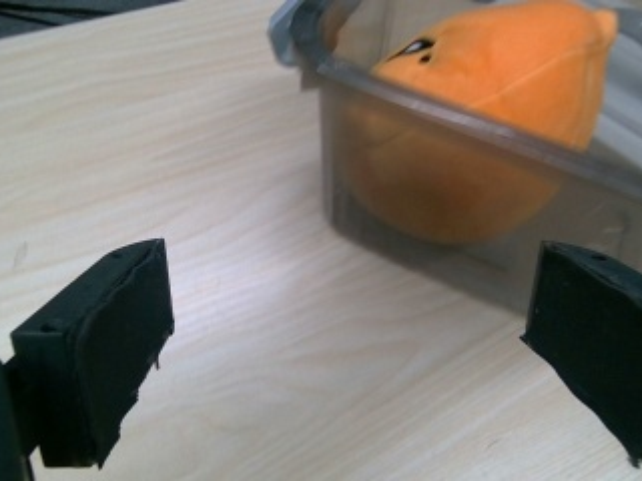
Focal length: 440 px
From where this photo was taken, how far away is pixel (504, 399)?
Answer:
23.1 cm
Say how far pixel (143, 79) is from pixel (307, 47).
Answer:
22.3 cm
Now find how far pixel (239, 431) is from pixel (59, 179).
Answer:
20.4 cm
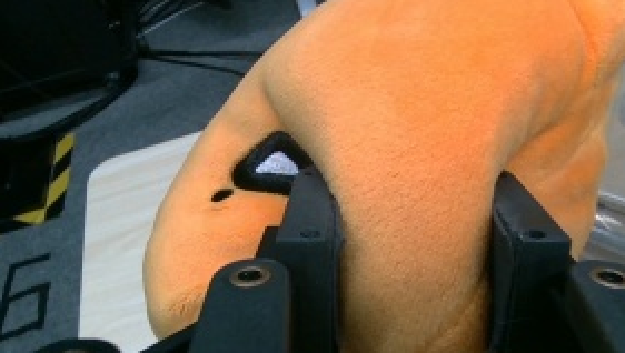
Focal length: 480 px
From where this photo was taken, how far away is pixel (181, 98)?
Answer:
161.7 cm
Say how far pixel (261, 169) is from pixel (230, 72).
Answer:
163.1 cm
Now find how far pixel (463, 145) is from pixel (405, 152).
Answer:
1.1 cm
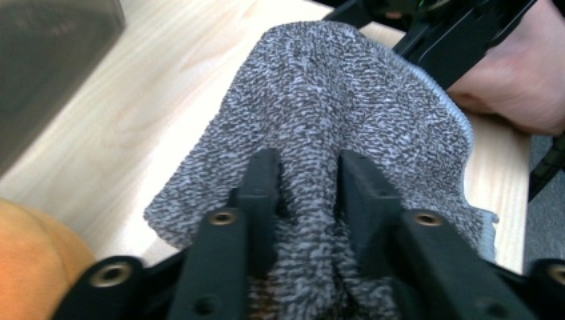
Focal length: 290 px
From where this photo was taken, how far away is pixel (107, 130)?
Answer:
19.8 cm
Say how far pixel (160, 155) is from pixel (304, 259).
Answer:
14.4 cm
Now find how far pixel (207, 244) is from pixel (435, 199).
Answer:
8.6 cm
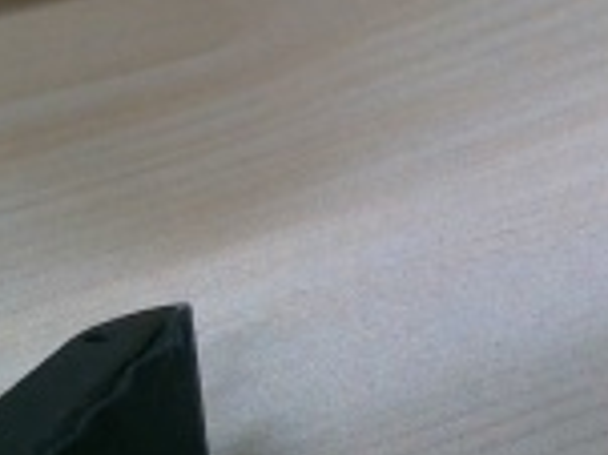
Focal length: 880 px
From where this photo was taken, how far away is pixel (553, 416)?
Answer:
10.2 cm
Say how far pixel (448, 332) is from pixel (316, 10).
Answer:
6.1 cm
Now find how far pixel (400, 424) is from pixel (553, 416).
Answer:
1.9 cm
